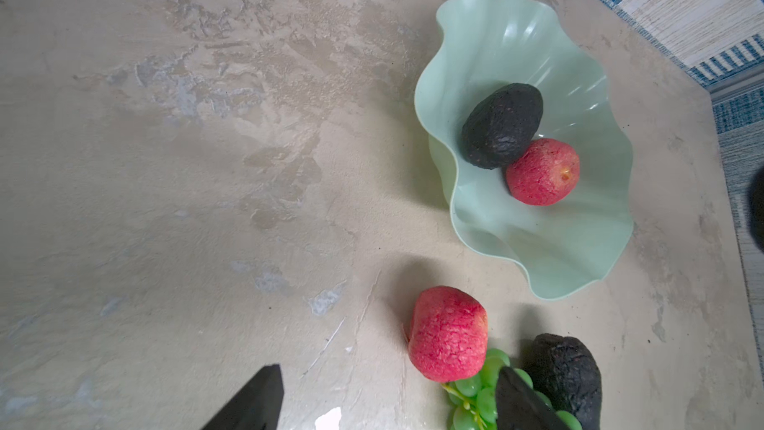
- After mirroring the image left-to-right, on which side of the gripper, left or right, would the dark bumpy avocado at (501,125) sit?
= left
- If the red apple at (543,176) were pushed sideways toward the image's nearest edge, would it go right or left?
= right
